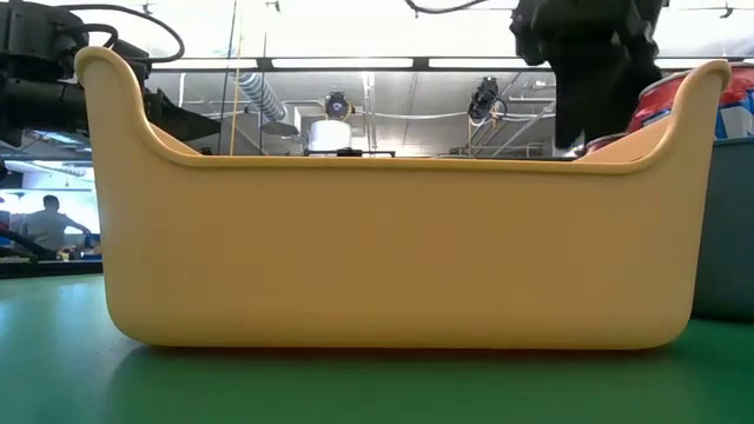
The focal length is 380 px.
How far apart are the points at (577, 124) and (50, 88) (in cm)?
51.5
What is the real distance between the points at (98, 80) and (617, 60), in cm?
50.1
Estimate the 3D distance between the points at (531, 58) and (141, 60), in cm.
43.0
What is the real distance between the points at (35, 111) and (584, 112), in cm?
52.5
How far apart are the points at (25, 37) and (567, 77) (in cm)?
53.0
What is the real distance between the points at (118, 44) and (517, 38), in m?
0.43
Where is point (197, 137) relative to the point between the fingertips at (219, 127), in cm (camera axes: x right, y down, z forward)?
-2.5, 1.4, -0.8
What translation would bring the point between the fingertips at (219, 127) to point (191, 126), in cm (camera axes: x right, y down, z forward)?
-2.4, 0.4, -2.6
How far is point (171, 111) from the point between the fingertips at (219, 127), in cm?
5.7
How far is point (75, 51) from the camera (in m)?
0.44
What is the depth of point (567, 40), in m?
0.28
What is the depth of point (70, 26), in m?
0.43
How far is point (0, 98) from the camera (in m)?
0.39
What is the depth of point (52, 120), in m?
0.41
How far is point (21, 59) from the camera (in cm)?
40.7
